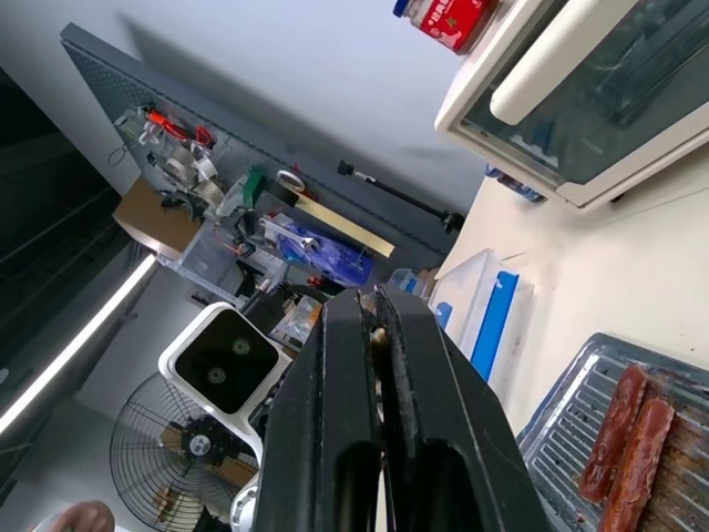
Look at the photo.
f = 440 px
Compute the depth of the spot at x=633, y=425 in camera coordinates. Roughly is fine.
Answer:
Around 0.26 m.
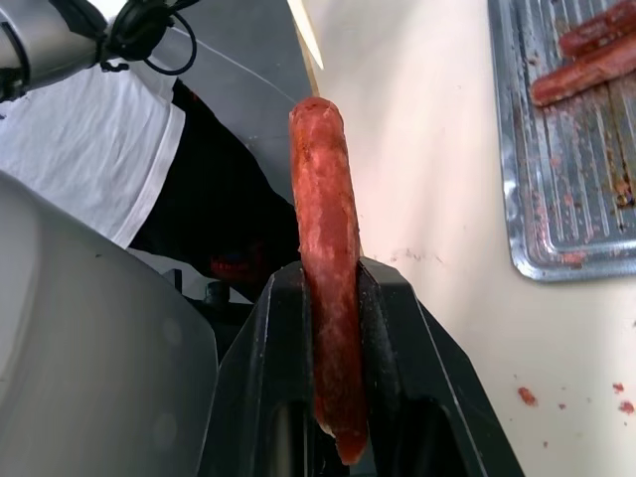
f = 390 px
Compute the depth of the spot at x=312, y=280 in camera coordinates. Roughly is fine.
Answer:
Around 0.08 m.
